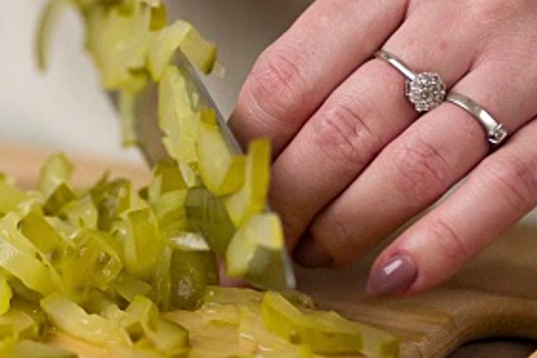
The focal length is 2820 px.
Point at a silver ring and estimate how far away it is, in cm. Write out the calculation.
Position in the image: (417, 84)
Endpoints: (379, 50), (438, 103)
Size in pixels = √((438 - 379)² + (103 - 50)²) = 79 px
Physical size ≈ 2.1 cm
Depth = focal length × physical size / size in pixels = 2820 × 2.1 / 79 = 75.0 cm
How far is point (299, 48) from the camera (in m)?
0.751
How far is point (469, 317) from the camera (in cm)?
76.3
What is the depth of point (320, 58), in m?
0.749
